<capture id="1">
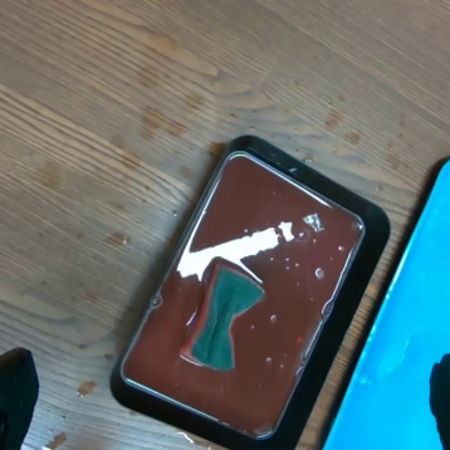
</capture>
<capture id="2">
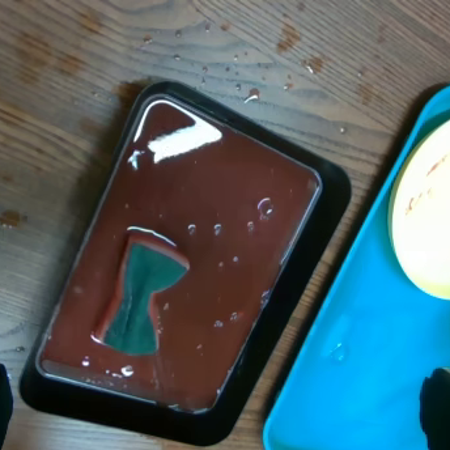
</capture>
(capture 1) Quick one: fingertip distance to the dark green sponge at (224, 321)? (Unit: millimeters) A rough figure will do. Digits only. 319
